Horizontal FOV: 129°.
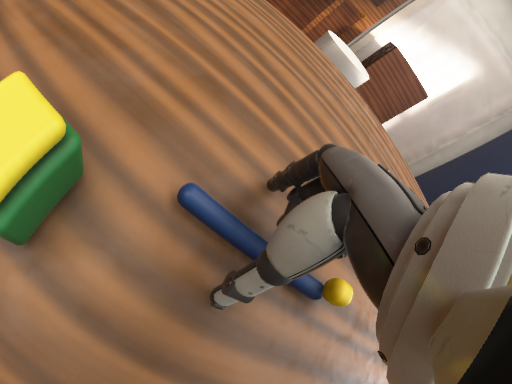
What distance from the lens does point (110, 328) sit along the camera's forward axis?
8.7cm

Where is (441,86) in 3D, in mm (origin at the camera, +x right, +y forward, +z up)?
(2016, 1706, 1146)

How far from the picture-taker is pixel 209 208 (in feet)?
0.439

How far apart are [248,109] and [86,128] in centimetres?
15.0

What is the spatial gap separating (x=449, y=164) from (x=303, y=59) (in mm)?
2892

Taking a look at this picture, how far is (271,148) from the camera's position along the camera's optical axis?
215 millimetres

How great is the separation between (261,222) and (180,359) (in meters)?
0.114

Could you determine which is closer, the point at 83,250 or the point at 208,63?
the point at 83,250

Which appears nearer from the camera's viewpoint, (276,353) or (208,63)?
(276,353)

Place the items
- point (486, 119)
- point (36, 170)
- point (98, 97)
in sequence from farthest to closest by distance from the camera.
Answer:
point (486, 119) > point (98, 97) > point (36, 170)

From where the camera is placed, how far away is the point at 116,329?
8.9cm

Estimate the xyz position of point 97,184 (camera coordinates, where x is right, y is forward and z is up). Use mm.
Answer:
(-92, 110, 4)

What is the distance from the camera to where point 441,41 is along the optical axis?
1.385m

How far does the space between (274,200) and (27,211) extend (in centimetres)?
17.2

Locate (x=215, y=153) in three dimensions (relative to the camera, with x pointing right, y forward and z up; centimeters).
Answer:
(-3.1, 17.2, 3.0)

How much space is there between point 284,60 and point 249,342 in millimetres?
369

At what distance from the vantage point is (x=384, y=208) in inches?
2.33

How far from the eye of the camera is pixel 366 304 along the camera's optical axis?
22.5cm

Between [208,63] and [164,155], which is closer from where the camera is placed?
[164,155]

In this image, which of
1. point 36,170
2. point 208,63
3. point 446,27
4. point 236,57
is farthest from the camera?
point 446,27

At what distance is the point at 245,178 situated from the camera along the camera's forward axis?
181mm

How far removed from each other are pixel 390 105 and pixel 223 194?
7.042 feet

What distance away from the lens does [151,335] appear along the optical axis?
0.323ft
